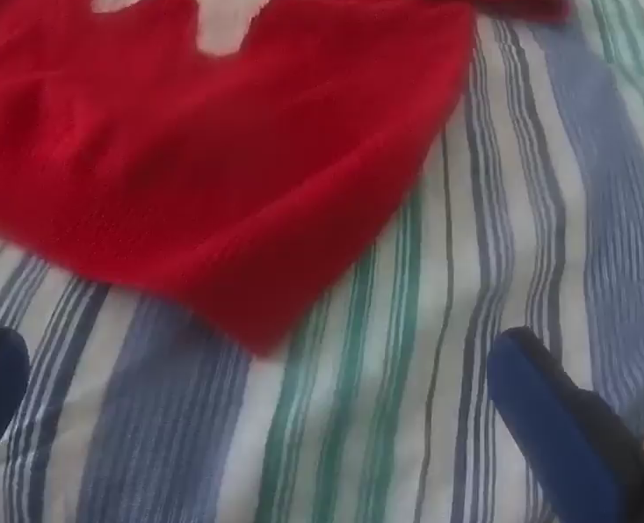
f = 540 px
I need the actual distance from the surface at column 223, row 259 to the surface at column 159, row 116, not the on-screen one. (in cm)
9.2 cm.
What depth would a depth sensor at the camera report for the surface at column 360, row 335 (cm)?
22.5 cm.
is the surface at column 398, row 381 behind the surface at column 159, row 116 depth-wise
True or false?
False.
